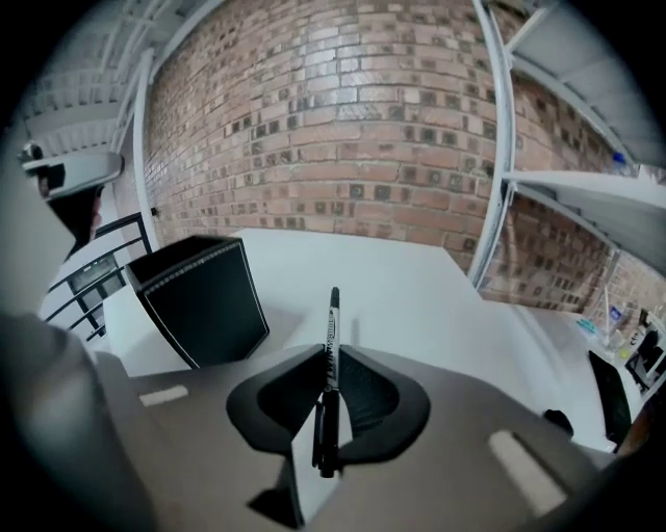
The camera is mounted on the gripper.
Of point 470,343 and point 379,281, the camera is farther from point 379,281.
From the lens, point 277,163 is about 49.8 cm away.
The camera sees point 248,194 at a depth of 59.1 cm.
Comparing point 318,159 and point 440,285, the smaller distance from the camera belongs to point 440,285.
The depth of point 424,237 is 46.3 cm.
